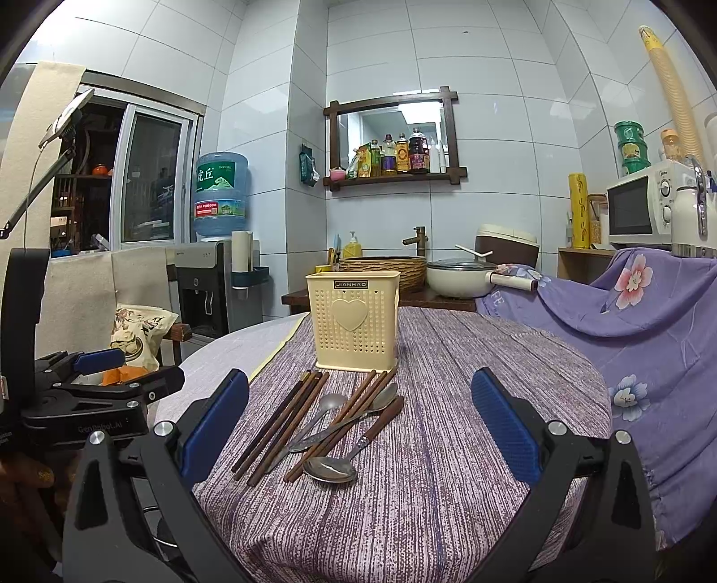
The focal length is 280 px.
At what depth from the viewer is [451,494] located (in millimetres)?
173

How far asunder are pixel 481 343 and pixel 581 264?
3.451 ft

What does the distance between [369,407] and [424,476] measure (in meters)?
0.136

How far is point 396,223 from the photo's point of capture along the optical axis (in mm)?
1428

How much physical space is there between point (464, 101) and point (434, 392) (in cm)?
151.6

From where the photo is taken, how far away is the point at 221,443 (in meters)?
0.077

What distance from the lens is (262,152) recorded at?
1181mm

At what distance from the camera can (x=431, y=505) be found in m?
0.165

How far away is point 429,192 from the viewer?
1344mm

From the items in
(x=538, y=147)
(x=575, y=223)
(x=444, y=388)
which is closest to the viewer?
(x=444, y=388)

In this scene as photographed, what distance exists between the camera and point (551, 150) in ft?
3.497

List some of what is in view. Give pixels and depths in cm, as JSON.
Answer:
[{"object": "cream utensil holder", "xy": [353, 321], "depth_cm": 42.2}, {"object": "bench", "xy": [448, 493], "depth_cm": 17.5}]

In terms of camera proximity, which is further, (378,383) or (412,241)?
(412,241)

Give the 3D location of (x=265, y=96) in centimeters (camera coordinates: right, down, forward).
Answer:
(-49.2, -101.9, 113.4)

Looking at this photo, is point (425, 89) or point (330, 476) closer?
point (330, 476)

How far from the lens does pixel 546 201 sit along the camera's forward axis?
113.6 cm

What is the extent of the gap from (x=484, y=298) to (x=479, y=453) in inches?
31.55

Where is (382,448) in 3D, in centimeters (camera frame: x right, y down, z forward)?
(2.4, 16.2, 24.7)
